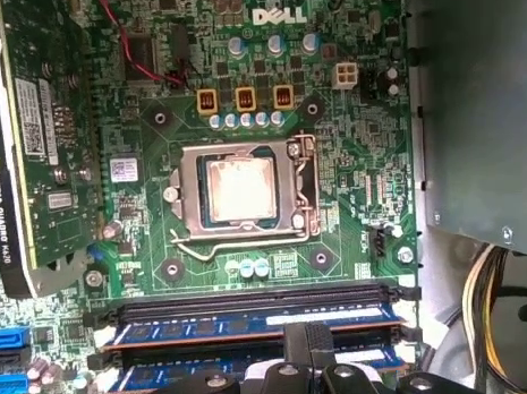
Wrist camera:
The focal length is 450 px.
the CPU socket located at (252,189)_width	5 centimetres.
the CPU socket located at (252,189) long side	7 centimetres.
